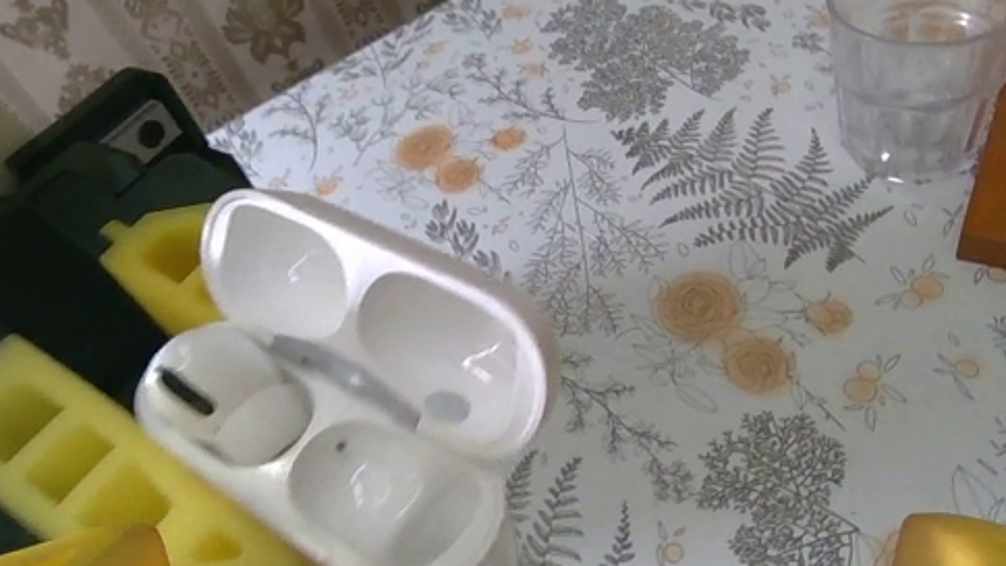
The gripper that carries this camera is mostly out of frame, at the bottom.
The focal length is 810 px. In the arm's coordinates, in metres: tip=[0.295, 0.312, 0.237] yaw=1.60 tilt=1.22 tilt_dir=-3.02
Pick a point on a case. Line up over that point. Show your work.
Case: at (361, 482)
Spot straight below the gripper: below the picture
Gap right in the picture ≈ -0.022 m
Gap up in the picture ≈ 0.011 m
Picture right, in the arm's axes = (cos(yaw), sin(yaw)) = (cos(1.60), sin(1.60)) = (-0.029, 1.000)
Picture up, in the arm's axes = (-sin(yaw), cos(yaw)) = (-1.000, -0.029)
Move = gap right × picture right + gap up × picture up = -0.022 × (-0.029, 1.000) + 0.011 × (-1.000, -0.029) = (-0.010, -0.022) m
Goal = tip + move = (0.295, 0.312) + (-0.010, -0.022) = (0.285, 0.290) m
Distance to move = √((-0.010)² + (-0.022)²) = 0.024 m
Lined up to begin with (within 0.02 m)? 0.024 ≥ 0.02, so no
